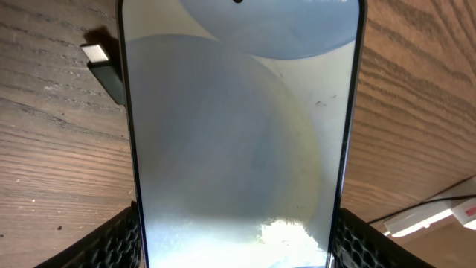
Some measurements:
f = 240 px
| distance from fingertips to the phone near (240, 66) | 6 cm |
